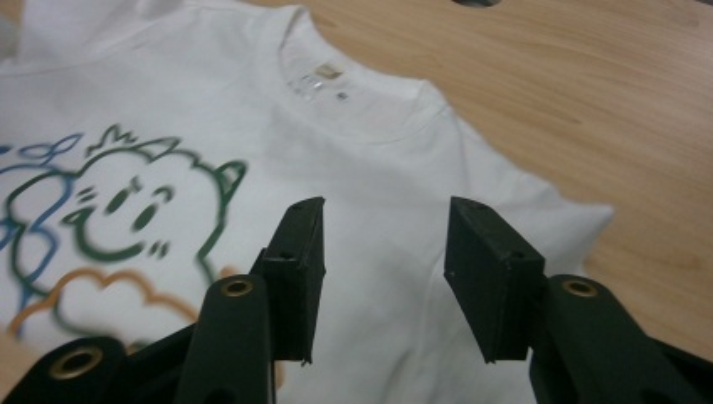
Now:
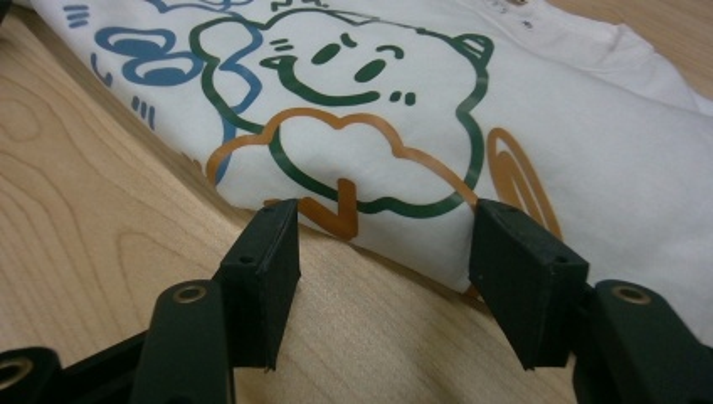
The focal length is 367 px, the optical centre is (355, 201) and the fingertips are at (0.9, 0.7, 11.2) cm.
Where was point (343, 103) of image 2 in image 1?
[116, 258]
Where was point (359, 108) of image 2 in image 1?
[125, 263]
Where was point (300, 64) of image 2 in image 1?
[93, 217]
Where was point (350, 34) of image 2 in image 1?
[140, 176]
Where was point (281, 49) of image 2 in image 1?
[84, 201]
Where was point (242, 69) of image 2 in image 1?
[46, 231]
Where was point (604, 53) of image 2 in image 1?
[409, 112]
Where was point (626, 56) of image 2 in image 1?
[419, 118]
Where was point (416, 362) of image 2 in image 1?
out of view
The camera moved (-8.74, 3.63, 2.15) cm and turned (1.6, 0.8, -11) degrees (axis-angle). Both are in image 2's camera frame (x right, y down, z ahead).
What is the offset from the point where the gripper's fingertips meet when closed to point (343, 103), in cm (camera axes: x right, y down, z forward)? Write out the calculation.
Same point in image 1: (116, 258)
Lens distortion: small
Without the rotation = (116, 258) rotated by (-1.6, -0.8, 11) degrees = (100, 221)
Parallax in x = 100 − 343 = -243 px
Pixels from centre = 100 − 355 = -255 px
Depth = (focal length × move right − pixels from centre × move ahead) ÷ parallax = (367 × (-8.74) − (-255) × 2.15) ÷ (-243) = (-3207.58 − (-548.25)) ÷ (-243) = -2659.33 ÷ (-243) = 10.9 cm
Right of the camera = (x − centre x) × depth ÷ focal length = (343 − 355) × 10.9 ÷ 367 = -0.4 cm
Down from the camera = (y − centre y) × depth ÷ focal length = (103 − 201) × 10.9 ÷ 367 = -2.9 cm
From the fingertips = (right, down, depth) − fingertips = (-0.4, -2.9, 10.9) − (0.9, 0.7, 11.2) = (-1.3, -3.6, -0.3) cm
Would the fingertips close on that exact spot? no
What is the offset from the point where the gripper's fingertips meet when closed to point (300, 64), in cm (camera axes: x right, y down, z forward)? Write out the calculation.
Same point in image 1: (93, 217)
Lens distortion: small
Without the rotation = (93, 217) rotated by (-1.6, -0.8, 11) degrees = (86, 176)
Parallax in x = 86 − 300 = -214 px
Pixels from centre = 86 − 355 = -269 px
Depth = (focal length × move right − pixels from centre × move ahead) ÷ parallax = (367 × (-8.74) − (-269) × 2.15) ÷ (-214) = (-3207.58 − (-578.35)) ÷ (-214) = -2629.23 ÷ (-214) = 12.3 cm
Right of the camera = (x − centre x) × depth ÷ focal length = (300 − 355) × 12.3 ÷ 367 = -1.8 cm
Down from the camera = (y − centre y) × depth ÷ focal length = (64 − 201) × 12.3 ÷ 367 = -4.6 cm
From the fingertips = (right, down, depth) − fingertips = (-1.8, -4.6, 12.3) − (0.9, 0.7, 11.2) = (-2.7, -5.3, 1.1) cm
Would the fingertips close on that exact spot? no
